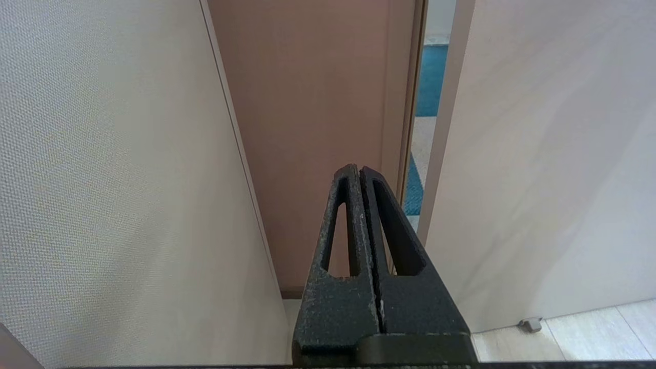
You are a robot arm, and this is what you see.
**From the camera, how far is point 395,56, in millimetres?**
561

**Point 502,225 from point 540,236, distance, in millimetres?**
109

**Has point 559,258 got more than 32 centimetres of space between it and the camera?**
Yes

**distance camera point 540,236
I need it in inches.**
27.2

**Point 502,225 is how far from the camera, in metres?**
0.654

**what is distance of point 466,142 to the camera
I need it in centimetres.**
52.8

